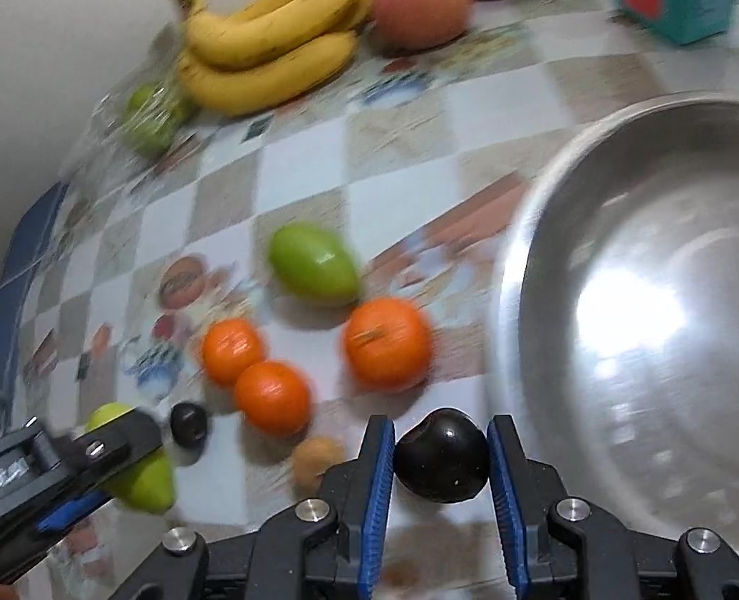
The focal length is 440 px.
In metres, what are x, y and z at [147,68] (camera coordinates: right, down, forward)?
(-0.268, -0.266, 0.409)

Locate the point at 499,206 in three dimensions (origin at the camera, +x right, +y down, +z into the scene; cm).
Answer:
(6.3, -4.6, 20.3)

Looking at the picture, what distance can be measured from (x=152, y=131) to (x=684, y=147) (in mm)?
405

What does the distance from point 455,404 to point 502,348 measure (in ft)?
0.140

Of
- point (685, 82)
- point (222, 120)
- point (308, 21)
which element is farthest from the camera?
point (222, 120)

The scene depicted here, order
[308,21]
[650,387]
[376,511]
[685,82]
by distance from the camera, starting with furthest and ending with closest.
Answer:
1. [308,21]
2. [685,82]
3. [650,387]
4. [376,511]

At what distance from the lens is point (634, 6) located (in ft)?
0.668

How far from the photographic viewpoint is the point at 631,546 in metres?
0.056

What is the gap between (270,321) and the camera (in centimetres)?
23.6

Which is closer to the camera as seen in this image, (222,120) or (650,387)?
(650,387)

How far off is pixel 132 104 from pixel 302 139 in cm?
28.9

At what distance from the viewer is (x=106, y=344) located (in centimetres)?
30.4

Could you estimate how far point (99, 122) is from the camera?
1.414ft

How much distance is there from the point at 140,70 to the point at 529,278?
0.496 m

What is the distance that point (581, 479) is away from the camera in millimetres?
131

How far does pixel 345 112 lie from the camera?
276 millimetres

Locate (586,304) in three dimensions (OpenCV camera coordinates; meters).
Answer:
(0.089, 0.001, 0.165)

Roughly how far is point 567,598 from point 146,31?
0.556 metres

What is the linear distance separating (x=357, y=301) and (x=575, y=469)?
127mm

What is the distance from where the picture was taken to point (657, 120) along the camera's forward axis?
0.509 ft

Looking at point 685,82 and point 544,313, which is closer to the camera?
point 544,313

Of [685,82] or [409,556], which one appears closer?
[409,556]

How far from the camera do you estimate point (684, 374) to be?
13.9cm
